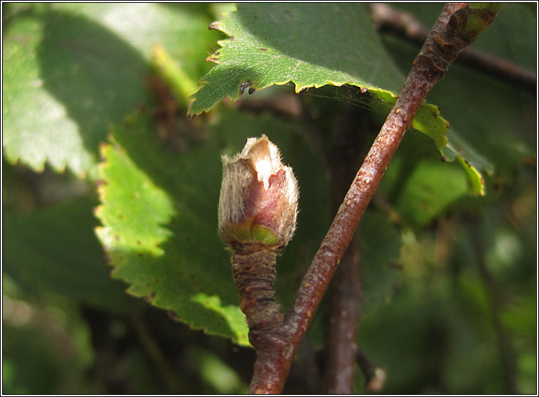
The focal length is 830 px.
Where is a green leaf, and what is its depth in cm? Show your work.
Location: (185, 218)
Edges: (98, 229), (326, 201)
Apparent size = √((326 − 98)² + (229 − 201)²) = 230 px
Physical size ≈ 2.1 cm
Distance from the camera = focal length × physical size / apparent size = 830 × 2.1 / 230 = 7.6 cm
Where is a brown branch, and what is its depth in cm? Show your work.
Location: (350, 260)
Edges: (340, 392), (350, 106)
Apparent size = √((350 − 340)² + (392 − 106)²) = 286 px
Physical size ≈ 2.6 cm
Distance from the camera = focal length × physical size / apparent size = 830 × 2.6 / 286 = 7.5 cm
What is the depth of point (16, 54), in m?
0.085
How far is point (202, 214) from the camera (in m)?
0.076
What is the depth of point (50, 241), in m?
0.102
